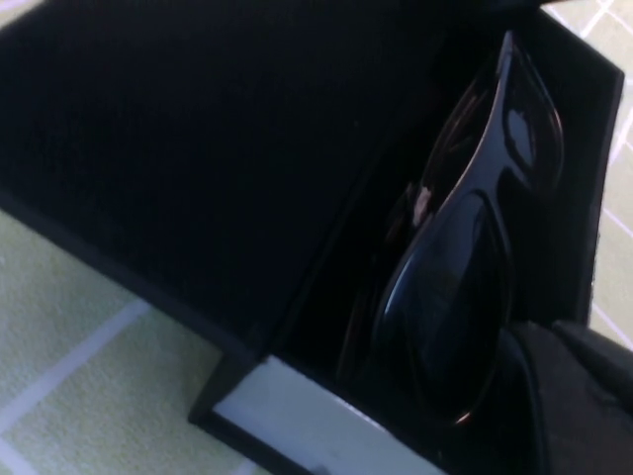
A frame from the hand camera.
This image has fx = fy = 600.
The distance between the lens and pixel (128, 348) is 12 centimeters.
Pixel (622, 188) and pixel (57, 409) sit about 22 centimeters from each other.
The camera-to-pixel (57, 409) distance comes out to 11 centimeters.
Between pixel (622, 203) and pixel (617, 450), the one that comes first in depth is pixel (617, 450).
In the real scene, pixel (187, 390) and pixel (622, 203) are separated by 19 centimeters, point to point.
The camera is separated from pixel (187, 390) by 12 centimeters.
